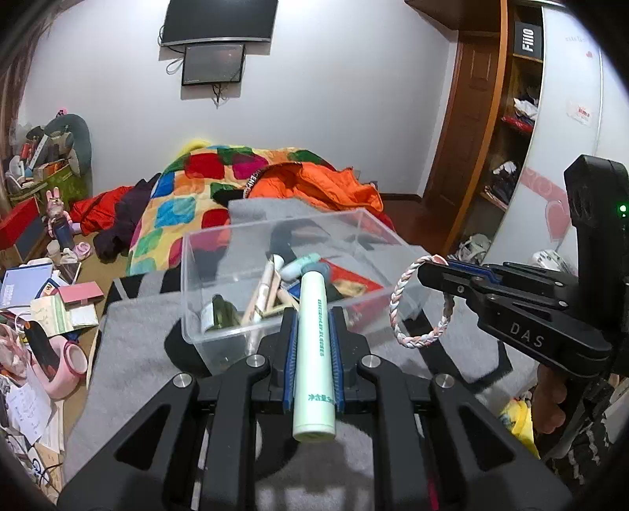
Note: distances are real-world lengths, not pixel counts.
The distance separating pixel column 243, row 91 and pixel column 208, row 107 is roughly 26.3 centimetres.
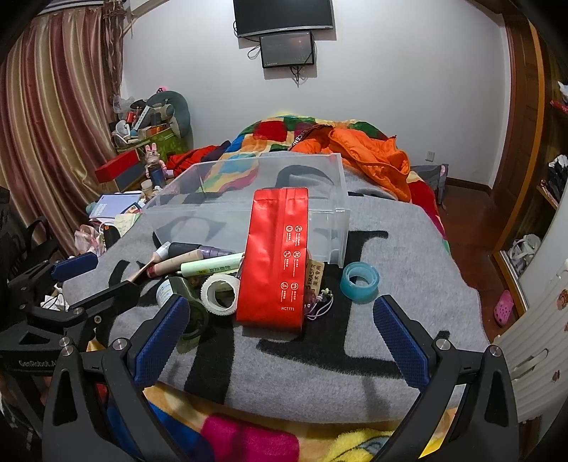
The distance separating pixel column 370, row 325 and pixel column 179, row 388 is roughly 18.0 centimetres.
